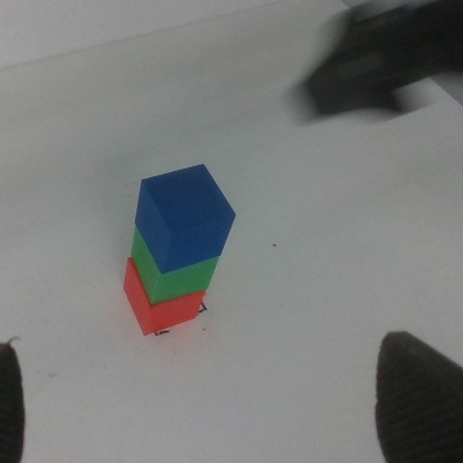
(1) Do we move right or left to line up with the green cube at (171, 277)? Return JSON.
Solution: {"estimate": "left"}
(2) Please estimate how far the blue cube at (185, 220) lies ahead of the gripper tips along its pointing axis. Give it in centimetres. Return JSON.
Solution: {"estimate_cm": 26.0}
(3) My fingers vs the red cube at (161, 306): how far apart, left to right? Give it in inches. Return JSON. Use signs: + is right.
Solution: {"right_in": -0.7}
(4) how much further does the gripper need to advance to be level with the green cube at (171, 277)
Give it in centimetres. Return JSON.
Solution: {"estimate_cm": 28.1}
